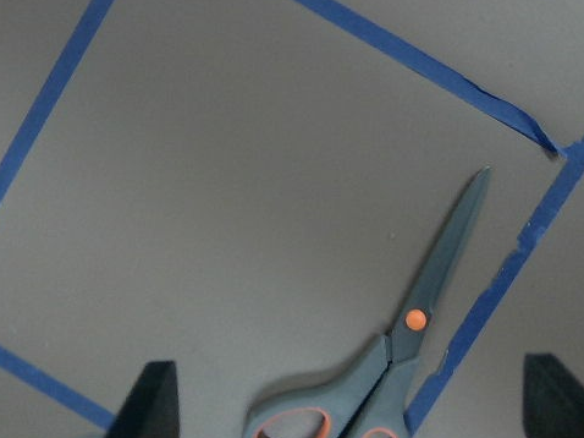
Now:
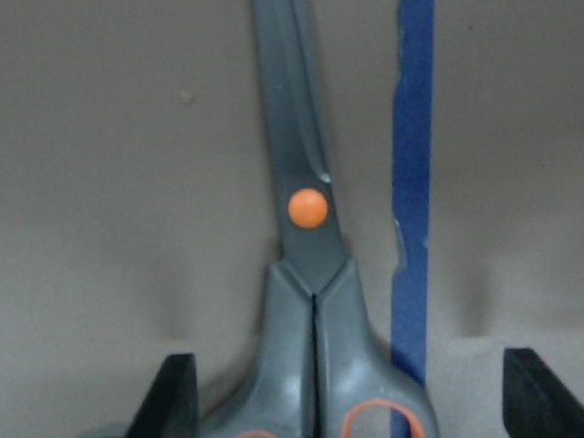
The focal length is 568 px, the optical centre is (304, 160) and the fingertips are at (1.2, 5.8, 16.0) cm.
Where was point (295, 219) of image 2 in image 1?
[407, 321]
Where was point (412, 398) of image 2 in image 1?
out of view
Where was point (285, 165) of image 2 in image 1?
[419, 294]
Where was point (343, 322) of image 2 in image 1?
[397, 383]
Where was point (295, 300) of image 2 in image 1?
[383, 358]
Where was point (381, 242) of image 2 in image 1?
[434, 357]
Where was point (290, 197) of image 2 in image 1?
[411, 309]
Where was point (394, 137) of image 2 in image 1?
[469, 312]
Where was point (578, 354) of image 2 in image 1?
out of view
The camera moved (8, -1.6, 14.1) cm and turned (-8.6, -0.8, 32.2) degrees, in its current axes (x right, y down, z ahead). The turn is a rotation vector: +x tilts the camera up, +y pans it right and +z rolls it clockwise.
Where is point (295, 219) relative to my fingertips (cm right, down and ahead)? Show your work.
In image 1: (407, 321)
Lens distortion: small
Corrected for the turn = (407, 321) rotated by (8.6, 0.8, -32.2) degrees = (458, 157)
Disparity in x = 458 − 295 = 163 px
Pixels from centre = 458 − 304 = 154 px
Depth = (focal length × move right − pixels from centre × move ahead) ÷ disparity = (568 × 8 − 154 × 14.1) ÷ 163 = (4544 − 2171.4) ÷ 163 = 2372.6 ÷ 163 = 14.6 cm
Right of the camera = (x − centre x) × depth ÷ focal length = (295 − 304) × 14.6 ÷ 568 = -0.2 cm
Down from the camera = (y − centre y) × depth ÷ focal length = (219 − 160) × 14.6 ÷ 568 = 1.5 cm
From the fingertips = (right, down, depth) − fingertips = (-0.2, 1.5, 14.6) − (1.2, 5.8, 16.0) = (-1.4, -4.3, -1.4) cm
If I closed now, would that point be between the fingertips? no
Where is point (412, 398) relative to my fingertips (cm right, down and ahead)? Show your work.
In image 1: out of view, so can't triangulate
Depth by eye ≈ 15.7 cm
Right of the camera = (x − centre x) × depth ÷ focal length = (412 − 304) × 15.7 ÷ 568 = 3.0 cm
Down from the camera = (y − centre y) × depth ÷ focal length = (398 − 160) × 15.7 ÷ 568 = 6.6 cm
From the fingertips = (right, down, depth) − fingertips = (3.0, 6.6, 15.7) − (1.2, 5.8, 16.0) = (1.8, 0.8, -0.3) cm
If I closed now, would that point be between the fingertips? yes
